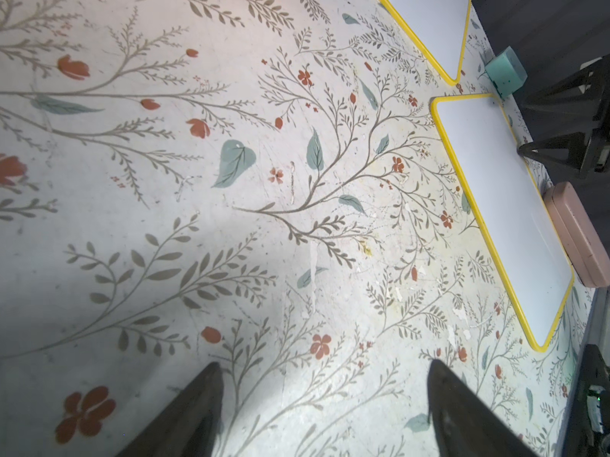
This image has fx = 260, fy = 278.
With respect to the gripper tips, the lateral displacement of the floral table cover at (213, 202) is 0.060 m to the left.
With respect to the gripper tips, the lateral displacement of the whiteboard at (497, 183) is 0.233 m to the right.
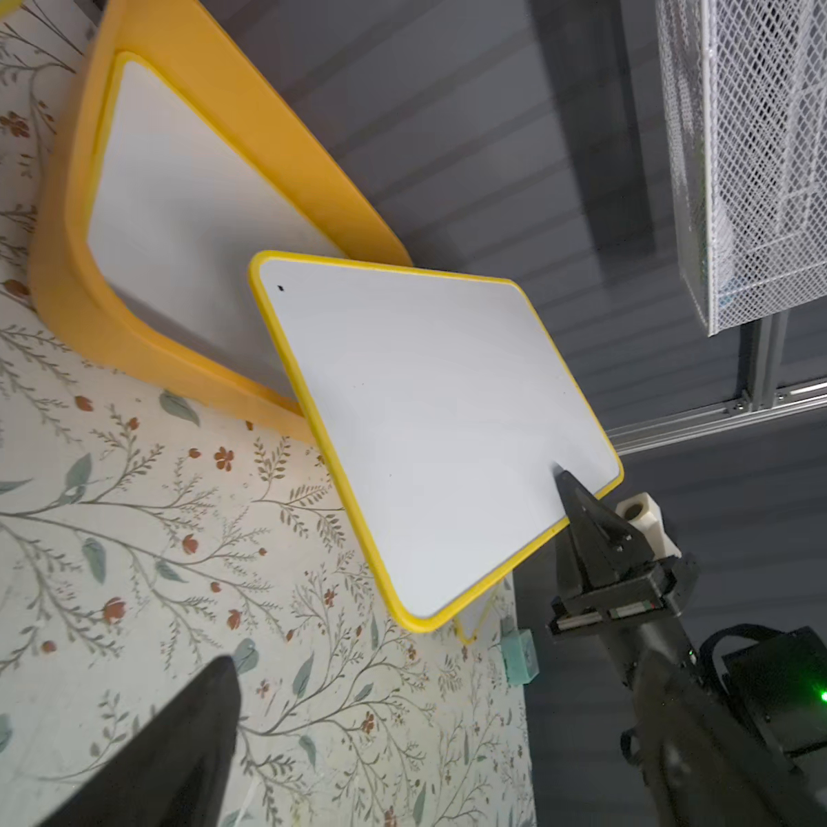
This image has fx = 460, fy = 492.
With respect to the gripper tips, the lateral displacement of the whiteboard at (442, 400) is 0.005 m to the right.
